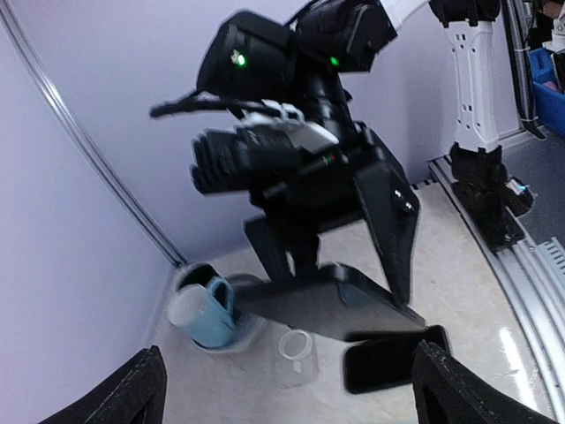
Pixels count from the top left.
How far from the camera would you say point (x=48, y=125) is in m?
0.573 meters

Estimate the distance from the camera to point (x=72, y=385). (in m)
0.435 meters

closer to camera: point (x=277, y=187) or point (x=168, y=87)?
point (x=277, y=187)

How far does the camera sit from point (x=402, y=162) in m?
0.690 meters

Where along the depth axis is point (x=49, y=105), counting from the camera in m?
0.585 meters

Quick one: depth of point (x=71, y=26) in m?
0.501 meters

